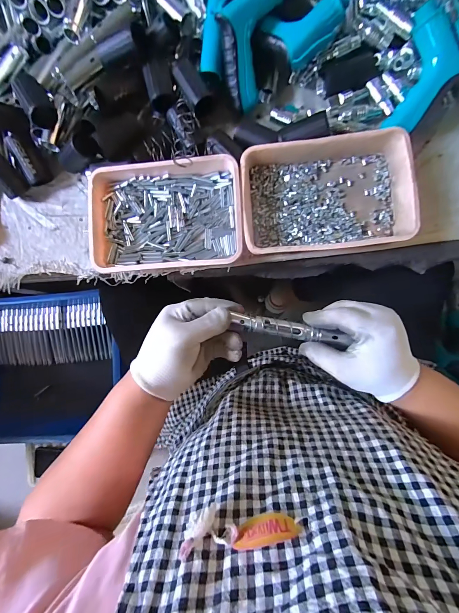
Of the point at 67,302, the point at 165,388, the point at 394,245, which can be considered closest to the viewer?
the point at 165,388

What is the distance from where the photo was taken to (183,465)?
24.4 centimetres

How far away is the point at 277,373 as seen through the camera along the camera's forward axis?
346 mm

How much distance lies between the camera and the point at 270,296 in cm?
90.9

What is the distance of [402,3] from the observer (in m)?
0.34

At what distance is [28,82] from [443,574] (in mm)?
608

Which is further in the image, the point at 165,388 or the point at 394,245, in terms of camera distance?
the point at 394,245

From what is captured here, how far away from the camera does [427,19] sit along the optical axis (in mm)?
316

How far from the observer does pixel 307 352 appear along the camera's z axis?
29.8 cm

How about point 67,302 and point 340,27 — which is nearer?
point 340,27

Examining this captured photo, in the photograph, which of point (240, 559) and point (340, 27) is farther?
point (340, 27)

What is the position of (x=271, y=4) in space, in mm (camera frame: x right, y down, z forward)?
(49, -351, 335)

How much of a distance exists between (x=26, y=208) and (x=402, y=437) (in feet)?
1.82

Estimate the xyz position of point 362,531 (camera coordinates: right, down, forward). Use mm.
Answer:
(79, 135, 172)

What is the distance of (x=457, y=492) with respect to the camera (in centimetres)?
20.0

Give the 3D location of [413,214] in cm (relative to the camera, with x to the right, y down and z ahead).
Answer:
(21.4, -10.8, 33.6)

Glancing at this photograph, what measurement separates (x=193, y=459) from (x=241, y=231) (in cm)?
25.3

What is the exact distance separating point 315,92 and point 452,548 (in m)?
0.49

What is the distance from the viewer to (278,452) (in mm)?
234

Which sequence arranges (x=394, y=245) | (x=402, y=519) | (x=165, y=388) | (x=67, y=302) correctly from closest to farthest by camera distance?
(x=402, y=519) → (x=165, y=388) → (x=394, y=245) → (x=67, y=302)

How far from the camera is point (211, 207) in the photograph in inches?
15.61

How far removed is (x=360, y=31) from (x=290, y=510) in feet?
1.71

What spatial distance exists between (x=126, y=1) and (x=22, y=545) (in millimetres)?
592
